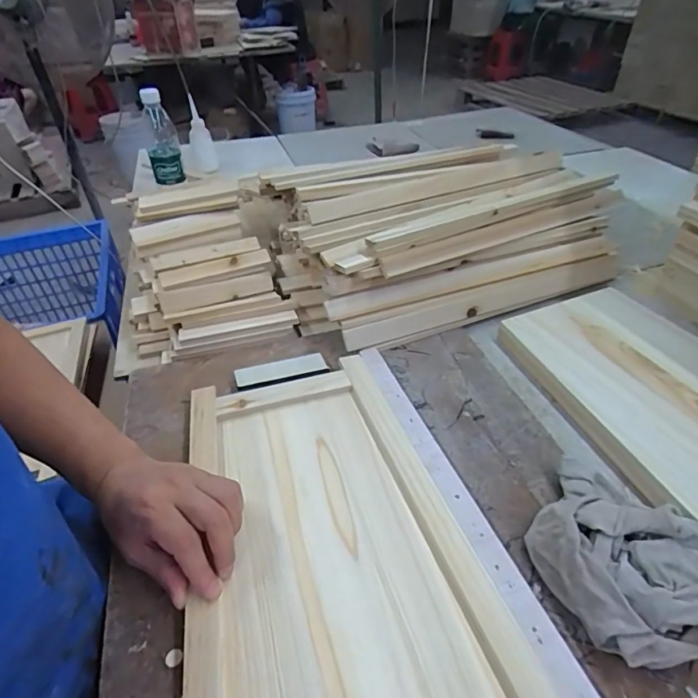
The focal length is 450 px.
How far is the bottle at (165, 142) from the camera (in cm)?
87.0
